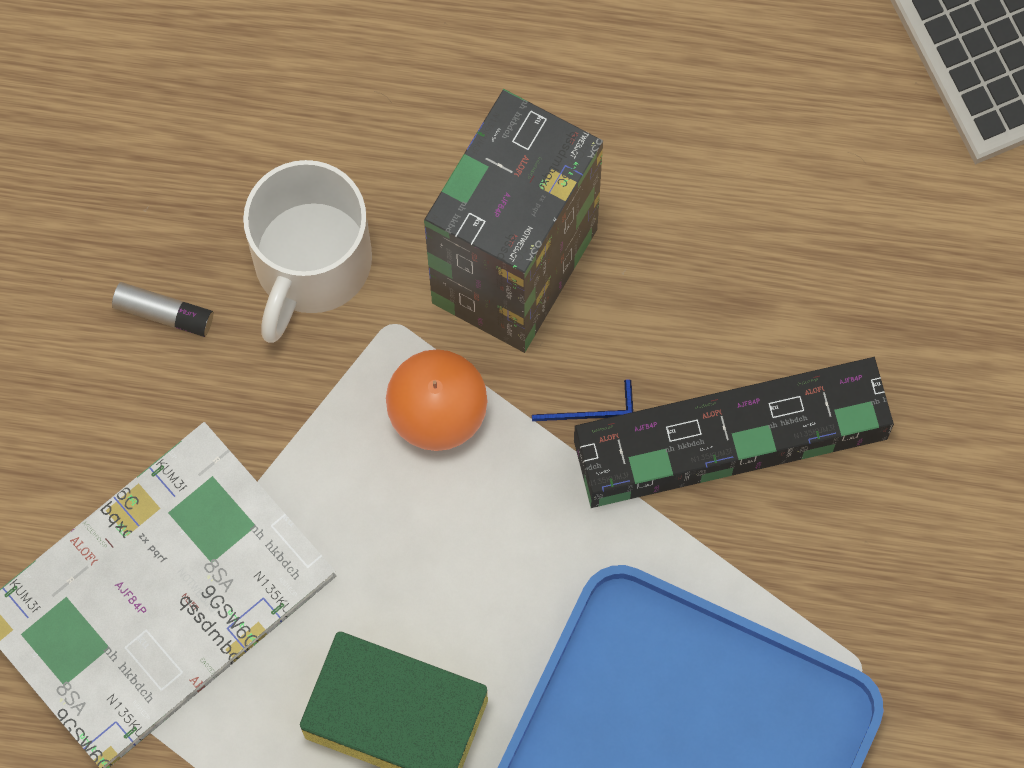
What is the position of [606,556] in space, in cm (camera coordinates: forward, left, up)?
(194.5, -6.1, -11.2)

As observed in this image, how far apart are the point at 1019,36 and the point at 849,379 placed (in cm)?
28.1

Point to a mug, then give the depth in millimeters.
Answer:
(306, 241), 2004 millimeters

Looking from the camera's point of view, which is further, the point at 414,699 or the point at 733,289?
the point at 733,289

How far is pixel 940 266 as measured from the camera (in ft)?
6.567

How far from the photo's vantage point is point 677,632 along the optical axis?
1927 mm

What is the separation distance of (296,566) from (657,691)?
0.245 m

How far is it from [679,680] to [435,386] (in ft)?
0.801

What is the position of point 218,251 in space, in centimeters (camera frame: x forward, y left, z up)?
(200.7, 19.6, 8.9)

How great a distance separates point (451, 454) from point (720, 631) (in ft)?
0.690

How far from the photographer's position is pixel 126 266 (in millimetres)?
2004

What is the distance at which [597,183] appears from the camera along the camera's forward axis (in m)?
1.914

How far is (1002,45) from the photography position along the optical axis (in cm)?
203.2

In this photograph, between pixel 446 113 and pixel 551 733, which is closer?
pixel 551 733

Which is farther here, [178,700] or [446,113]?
[446,113]

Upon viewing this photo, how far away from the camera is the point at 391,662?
1884 mm

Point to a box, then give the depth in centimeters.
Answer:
[732,432], 192.9 centimeters

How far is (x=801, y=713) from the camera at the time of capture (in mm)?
1912

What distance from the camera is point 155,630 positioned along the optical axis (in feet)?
6.290
